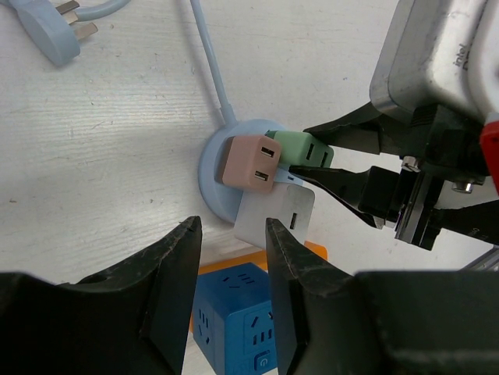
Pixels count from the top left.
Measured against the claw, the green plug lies right.
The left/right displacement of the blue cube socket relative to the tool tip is 3 mm to the left.
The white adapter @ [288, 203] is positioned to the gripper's right.
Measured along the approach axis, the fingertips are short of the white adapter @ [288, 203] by 54 mm.
